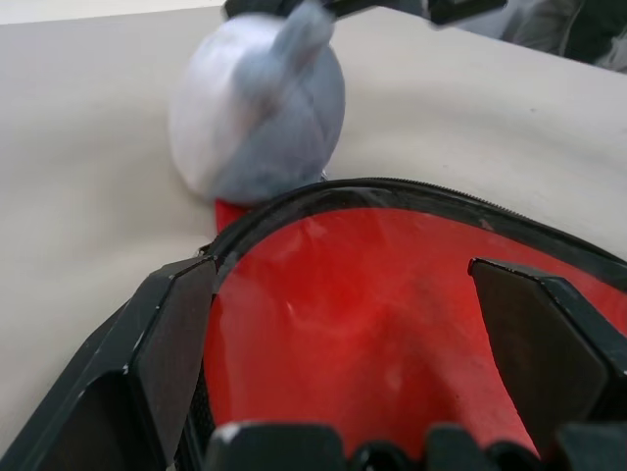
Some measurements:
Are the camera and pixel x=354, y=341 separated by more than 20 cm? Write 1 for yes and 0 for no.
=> 0
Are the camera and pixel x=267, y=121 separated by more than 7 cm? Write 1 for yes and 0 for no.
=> 1
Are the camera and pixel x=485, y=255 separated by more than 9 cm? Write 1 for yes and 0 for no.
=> 1
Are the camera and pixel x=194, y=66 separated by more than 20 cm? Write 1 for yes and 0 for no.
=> 0
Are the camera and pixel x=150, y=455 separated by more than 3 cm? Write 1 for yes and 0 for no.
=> 1
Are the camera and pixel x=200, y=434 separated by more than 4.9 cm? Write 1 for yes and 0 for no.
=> 1
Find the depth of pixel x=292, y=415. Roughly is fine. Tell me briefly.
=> Looks like 11 cm.
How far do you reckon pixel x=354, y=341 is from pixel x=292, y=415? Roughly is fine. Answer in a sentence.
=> I'd say 3 cm.
